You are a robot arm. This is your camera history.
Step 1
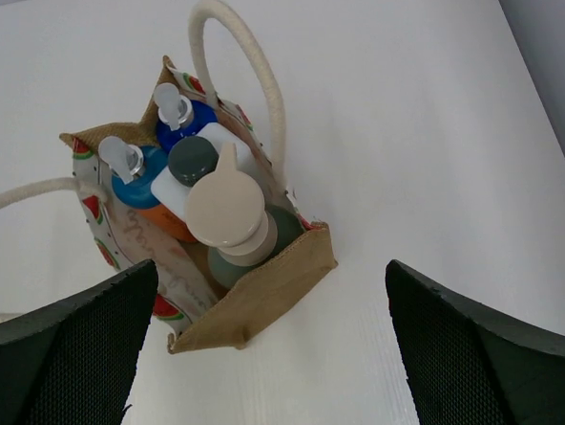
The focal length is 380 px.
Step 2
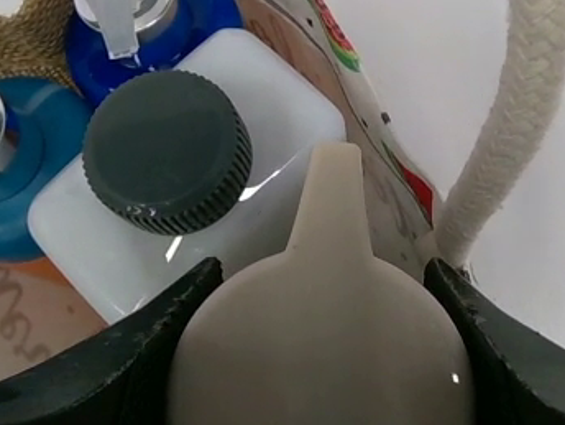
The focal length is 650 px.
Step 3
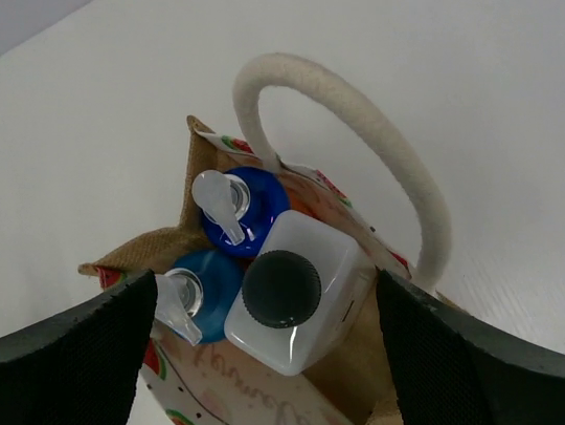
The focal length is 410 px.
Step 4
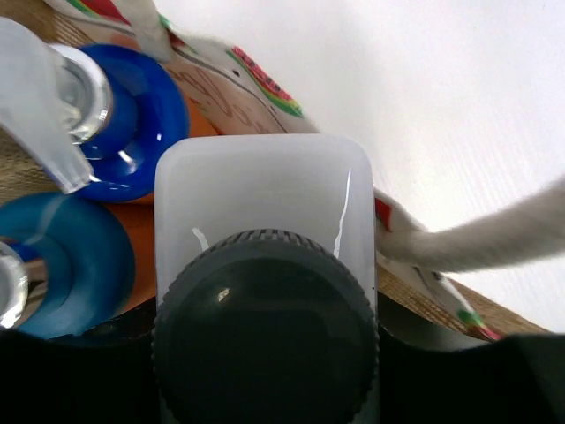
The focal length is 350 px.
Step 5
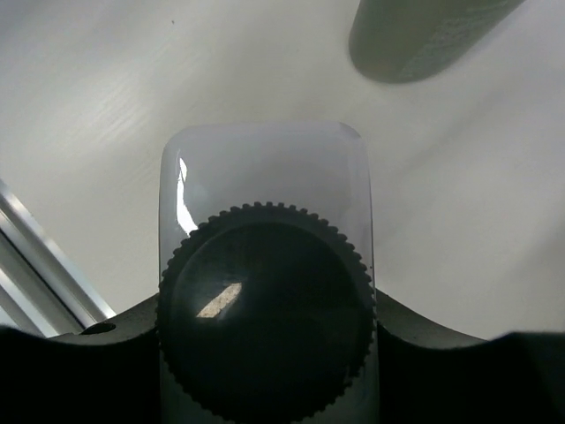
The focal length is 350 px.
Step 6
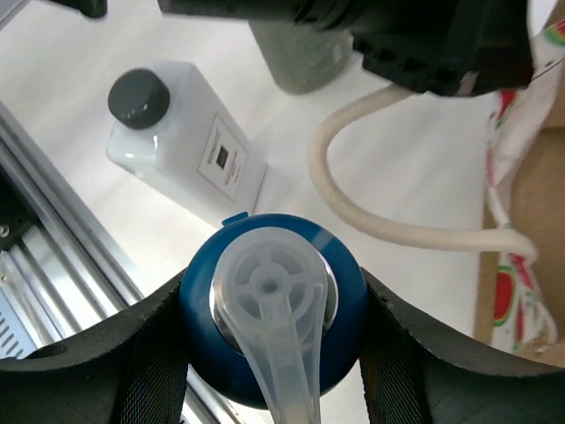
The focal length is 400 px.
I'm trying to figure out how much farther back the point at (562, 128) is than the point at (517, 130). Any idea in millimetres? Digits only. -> 84
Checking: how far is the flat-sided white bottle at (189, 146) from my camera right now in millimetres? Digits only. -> 261
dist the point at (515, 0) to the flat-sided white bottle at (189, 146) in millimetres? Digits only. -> 192
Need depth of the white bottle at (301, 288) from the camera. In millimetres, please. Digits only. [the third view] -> 180
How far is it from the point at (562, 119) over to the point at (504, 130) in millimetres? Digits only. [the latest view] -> 103
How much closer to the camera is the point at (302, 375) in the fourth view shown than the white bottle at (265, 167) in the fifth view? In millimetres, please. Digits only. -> 23
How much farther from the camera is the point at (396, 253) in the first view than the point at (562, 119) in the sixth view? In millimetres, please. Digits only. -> 103
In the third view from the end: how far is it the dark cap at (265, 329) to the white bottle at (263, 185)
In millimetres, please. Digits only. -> 35
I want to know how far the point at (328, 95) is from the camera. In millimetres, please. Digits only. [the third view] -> 113
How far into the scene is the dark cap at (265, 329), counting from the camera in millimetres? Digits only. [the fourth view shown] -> 66
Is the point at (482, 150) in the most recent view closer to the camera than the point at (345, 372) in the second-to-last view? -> No
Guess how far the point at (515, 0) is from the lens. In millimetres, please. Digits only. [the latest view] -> 178
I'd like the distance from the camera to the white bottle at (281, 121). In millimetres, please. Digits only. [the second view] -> 156
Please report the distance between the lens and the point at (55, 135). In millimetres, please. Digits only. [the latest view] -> 489
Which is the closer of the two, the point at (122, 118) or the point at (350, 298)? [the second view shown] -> point at (350, 298)
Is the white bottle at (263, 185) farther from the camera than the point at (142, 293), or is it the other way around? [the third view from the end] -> point at (142, 293)
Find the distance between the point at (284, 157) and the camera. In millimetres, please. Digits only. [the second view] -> 154
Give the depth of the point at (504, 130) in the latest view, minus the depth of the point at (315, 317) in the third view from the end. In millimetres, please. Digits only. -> 173
